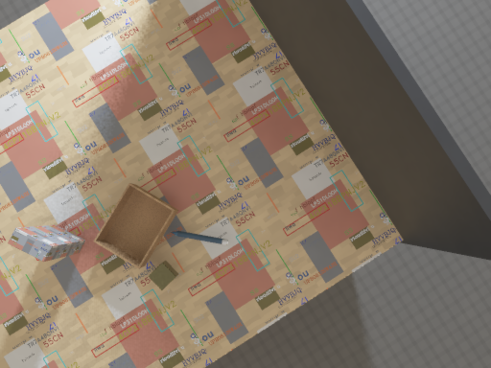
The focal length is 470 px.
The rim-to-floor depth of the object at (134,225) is 0.062 m.
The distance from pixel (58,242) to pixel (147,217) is 0.210 m.
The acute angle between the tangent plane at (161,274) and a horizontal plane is 0 deg.
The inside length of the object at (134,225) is 0.142 m.
